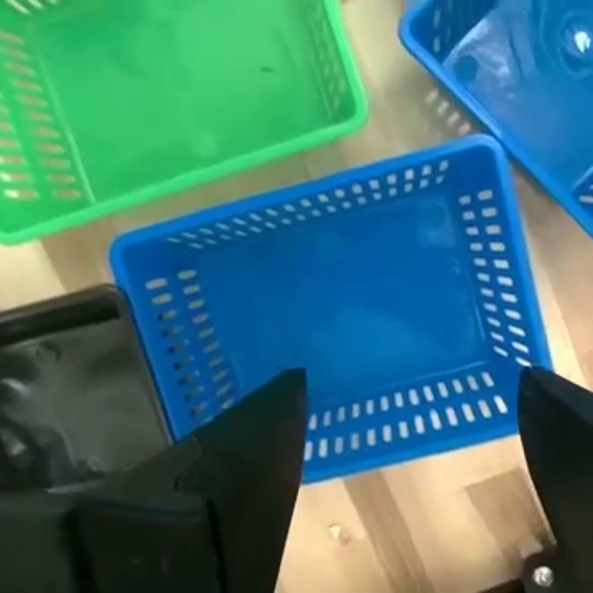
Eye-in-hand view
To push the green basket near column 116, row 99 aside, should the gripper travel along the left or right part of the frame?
Left
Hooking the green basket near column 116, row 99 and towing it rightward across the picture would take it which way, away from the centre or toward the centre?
Toward the centre
